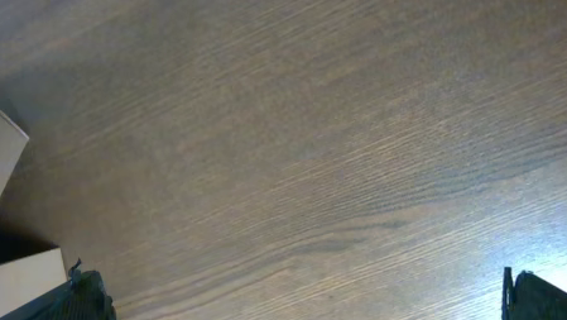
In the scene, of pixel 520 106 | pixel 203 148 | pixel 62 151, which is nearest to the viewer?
pixel 520 106

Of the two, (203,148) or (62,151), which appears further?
(62,151)

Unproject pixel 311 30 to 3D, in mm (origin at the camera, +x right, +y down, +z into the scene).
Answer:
(24, -111, 349)

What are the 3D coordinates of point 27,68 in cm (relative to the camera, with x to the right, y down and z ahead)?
(-24.6, -8.8, 40.4)

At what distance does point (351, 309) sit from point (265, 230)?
9.7cm

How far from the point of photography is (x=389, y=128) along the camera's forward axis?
0.337m

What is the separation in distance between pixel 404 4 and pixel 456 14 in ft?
0.142

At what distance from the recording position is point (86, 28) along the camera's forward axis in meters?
0.391

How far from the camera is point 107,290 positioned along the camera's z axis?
0.390 meters

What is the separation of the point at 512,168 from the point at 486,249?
68 mm

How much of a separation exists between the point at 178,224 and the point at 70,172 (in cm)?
11.8

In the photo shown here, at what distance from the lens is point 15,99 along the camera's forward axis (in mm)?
407

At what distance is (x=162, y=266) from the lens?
14.90 inches

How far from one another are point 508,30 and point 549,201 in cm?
14.1

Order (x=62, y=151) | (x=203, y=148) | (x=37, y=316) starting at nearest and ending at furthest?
(x=37, y=316) < (x=203, y=148) < (x=62, y=151)

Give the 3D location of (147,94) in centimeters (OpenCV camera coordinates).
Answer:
(-12.4, -6.0, 38.0)

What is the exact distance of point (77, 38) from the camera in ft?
1.290

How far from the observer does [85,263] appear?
0.394 metres

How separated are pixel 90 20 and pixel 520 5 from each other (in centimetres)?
38.2

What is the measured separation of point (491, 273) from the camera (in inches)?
12.69

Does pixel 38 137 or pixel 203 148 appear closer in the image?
pixel 203 148

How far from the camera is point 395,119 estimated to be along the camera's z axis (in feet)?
1.101
